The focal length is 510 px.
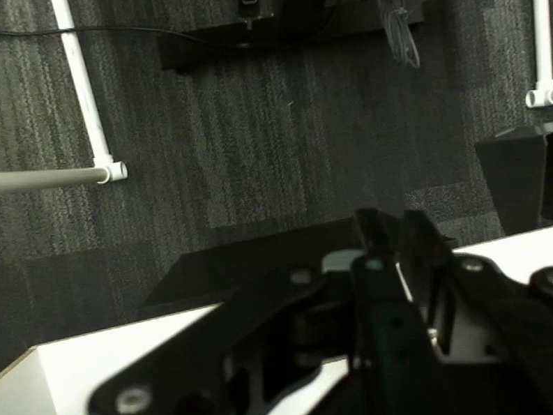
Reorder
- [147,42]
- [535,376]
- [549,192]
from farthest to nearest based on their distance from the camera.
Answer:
[147,42], [549,192], [535,376]

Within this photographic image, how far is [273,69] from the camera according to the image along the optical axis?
1210 millimetres

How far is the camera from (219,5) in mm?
1181

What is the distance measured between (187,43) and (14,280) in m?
0.684

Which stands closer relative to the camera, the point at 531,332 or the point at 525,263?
the point at 531,332

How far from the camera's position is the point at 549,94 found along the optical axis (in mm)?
1193

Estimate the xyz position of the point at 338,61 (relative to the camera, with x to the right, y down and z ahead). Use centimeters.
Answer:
(14.9, -34.8, 121.5)

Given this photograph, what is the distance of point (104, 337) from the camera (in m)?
0.744

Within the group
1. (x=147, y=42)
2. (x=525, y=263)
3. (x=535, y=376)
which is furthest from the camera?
(x=147, y=42)

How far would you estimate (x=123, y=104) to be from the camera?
3.947ft

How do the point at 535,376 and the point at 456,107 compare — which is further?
the point at 456,107

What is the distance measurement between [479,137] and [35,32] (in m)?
1.064

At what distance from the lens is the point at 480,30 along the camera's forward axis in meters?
1.226

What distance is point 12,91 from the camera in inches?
46.82

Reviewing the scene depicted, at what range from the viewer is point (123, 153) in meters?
1.213

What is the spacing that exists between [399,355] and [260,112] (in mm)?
1160

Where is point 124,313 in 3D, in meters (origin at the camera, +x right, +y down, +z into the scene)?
(-0.364, 0.255, 1.247)

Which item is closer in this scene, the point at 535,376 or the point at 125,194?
the point at 535,376

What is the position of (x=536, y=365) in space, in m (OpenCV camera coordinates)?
(0.043, 0.026, 0.084)

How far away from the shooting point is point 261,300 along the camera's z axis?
111 mm

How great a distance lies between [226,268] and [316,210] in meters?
0.359

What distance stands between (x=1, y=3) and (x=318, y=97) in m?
0.736

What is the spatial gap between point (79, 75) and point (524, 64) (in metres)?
1.058
